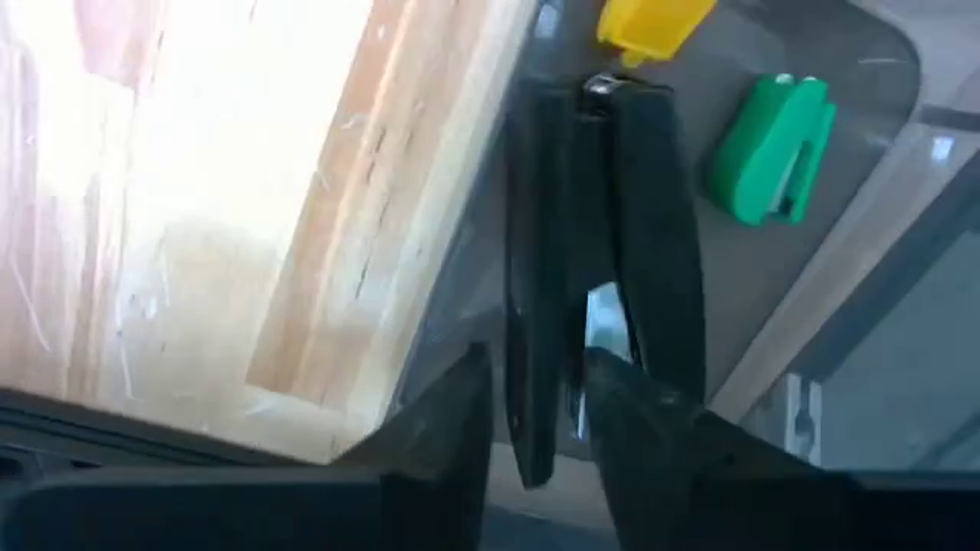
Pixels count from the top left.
- closer to gripper tips (the green stapler @ <772, 146>, the black stapler @ <643, 230>): The black stapler.
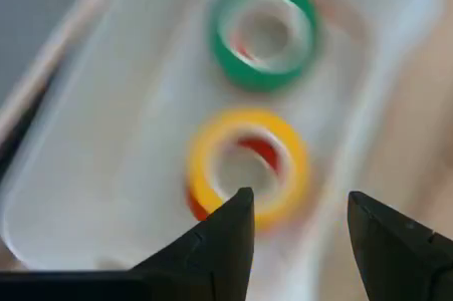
- closer to gripper tips (the white tray @ <69, 176>, the yellow tape roll @ <247, 170>): The yellow tape roll.
